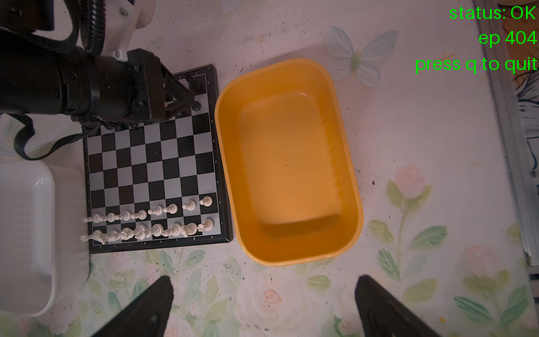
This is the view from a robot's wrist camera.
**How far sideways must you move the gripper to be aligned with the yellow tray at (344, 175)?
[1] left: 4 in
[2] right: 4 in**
2

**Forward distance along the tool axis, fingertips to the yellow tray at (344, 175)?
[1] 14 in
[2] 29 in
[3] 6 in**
3

